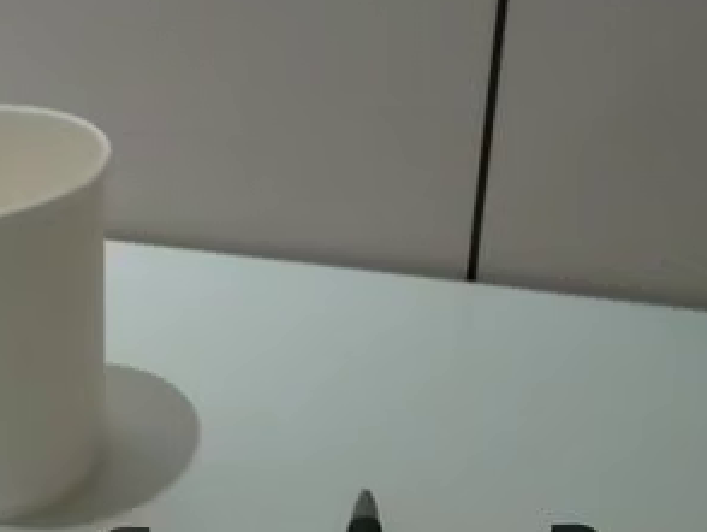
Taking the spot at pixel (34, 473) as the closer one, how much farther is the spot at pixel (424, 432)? 61 mm
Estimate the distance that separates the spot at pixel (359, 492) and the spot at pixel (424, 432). 42 mm
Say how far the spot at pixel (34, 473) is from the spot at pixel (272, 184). 202 mm
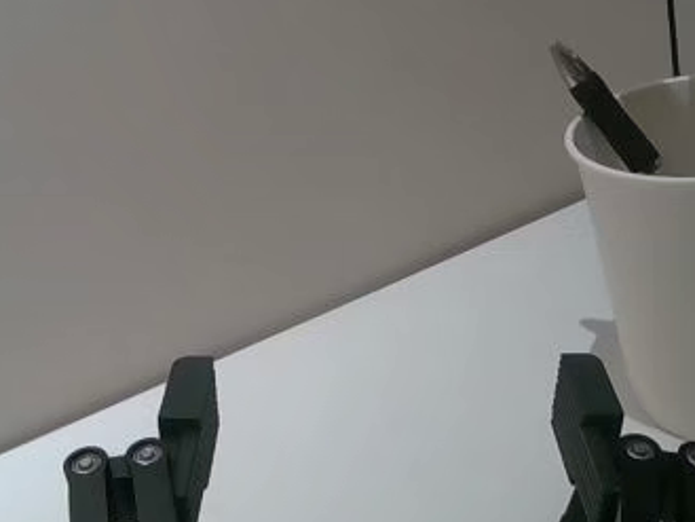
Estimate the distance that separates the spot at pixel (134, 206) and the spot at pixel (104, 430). 107 mm
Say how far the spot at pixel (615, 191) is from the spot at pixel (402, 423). 145 mm
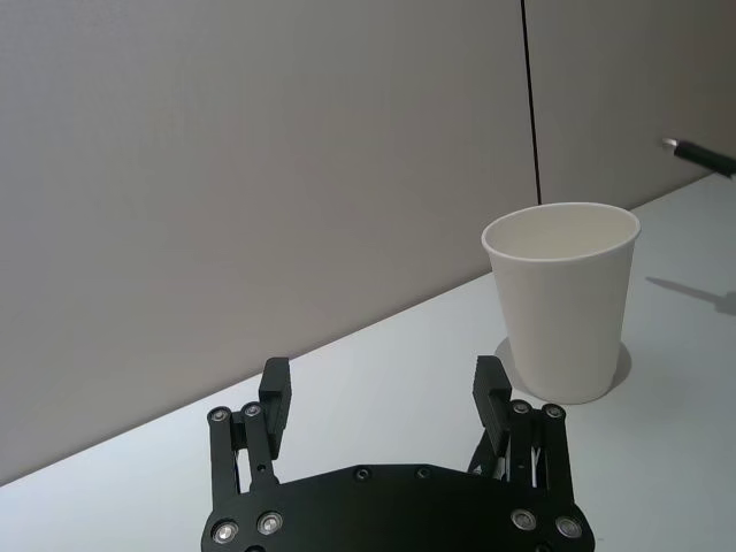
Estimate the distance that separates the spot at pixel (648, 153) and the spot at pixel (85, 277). 600 mm
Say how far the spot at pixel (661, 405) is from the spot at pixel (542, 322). 96 mm
